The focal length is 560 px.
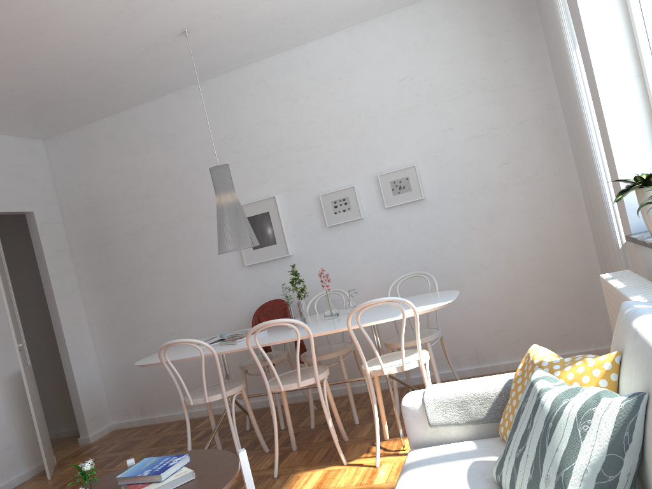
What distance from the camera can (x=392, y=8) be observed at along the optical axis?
4323mm

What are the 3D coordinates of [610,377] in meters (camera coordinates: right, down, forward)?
(0.80, 0.35, 1.59)

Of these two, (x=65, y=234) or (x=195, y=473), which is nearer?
(x=195, y=473)

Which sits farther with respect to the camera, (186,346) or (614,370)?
(186,346)

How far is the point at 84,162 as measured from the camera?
17.6 feet

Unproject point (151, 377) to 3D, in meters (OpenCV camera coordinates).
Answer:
(-1.66, 1.17, 5.35)

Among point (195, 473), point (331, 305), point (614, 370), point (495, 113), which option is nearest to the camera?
point (614, 370)

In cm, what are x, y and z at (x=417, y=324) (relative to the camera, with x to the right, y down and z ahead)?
(50, 38, 309)

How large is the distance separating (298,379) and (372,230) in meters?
1.67

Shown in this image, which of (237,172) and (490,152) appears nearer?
(490,152)

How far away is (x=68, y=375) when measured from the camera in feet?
17.2

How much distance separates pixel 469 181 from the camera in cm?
431

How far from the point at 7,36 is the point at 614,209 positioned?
3.58 m

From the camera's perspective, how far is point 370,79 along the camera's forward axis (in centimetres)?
448

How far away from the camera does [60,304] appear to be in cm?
525

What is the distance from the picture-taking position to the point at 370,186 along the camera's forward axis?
14.9 ft

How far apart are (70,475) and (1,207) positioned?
91.7 inches

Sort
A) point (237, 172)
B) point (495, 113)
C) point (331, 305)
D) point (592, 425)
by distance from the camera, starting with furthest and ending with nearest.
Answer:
point (237, 172) > point (495, 113) > point (331, 305) > point (592, 425)

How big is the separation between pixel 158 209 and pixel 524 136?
319 centimetres

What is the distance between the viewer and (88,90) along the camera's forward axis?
4491 millimetres

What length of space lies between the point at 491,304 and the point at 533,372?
272 centimetres

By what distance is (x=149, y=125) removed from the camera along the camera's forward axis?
16.8 ft

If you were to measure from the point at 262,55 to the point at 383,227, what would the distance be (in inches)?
68.3
